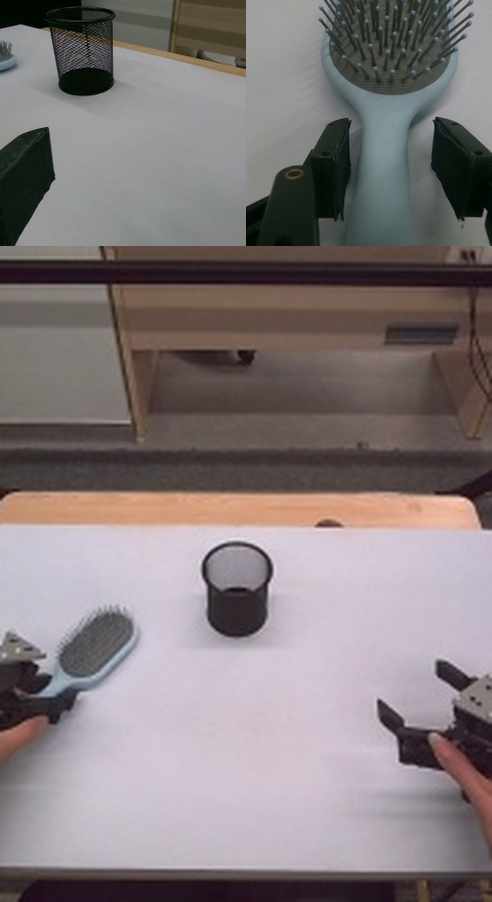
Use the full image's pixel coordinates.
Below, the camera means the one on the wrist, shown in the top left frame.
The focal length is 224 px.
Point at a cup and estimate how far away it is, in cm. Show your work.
Location: (80, 48)
Endpoints: (53, 50), (111, 50)
Apparent span = 111 − 53 = 58 px
Actual span ≈ 7.6 cm
Depth = focal length × actual span / apparent span = 224 × 7.6 / 58 = 29.4 cm
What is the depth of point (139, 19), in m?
1.491
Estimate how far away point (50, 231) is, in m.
0.153
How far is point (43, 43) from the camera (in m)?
0.496
